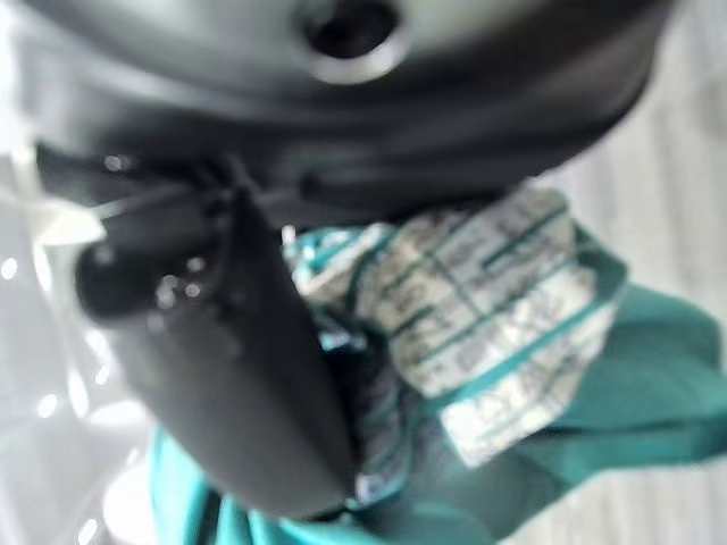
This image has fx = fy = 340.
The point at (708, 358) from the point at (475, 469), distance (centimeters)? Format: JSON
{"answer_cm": 7.1}
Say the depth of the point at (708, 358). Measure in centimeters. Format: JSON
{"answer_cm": 9.3}
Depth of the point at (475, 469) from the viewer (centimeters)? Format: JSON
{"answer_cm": 9.2}
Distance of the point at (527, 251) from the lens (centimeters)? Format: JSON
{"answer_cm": 7.2}
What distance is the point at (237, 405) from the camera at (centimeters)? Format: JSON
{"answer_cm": 6.1}
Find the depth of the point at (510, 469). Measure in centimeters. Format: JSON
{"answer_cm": 9.6}
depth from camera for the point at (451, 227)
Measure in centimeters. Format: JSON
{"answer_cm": 7.2}
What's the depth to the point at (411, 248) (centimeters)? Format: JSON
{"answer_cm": 7.4}
